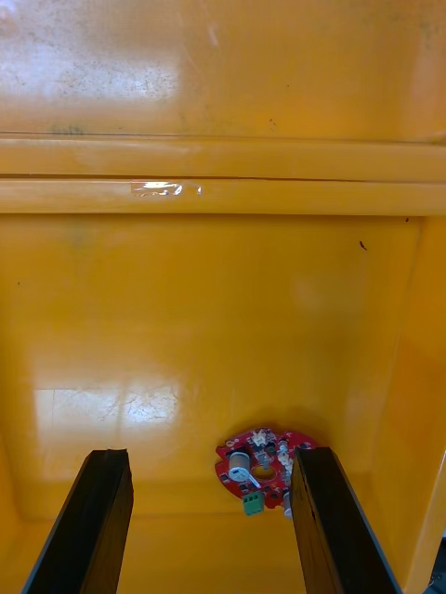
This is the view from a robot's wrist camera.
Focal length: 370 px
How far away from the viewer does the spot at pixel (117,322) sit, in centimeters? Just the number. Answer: 25.2
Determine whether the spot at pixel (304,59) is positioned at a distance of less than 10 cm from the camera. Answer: no
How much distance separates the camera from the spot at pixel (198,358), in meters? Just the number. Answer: 0.264
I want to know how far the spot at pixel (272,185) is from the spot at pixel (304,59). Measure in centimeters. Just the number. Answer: 9.5
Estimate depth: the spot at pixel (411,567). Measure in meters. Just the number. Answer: 0.259
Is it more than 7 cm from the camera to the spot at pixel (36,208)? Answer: yes
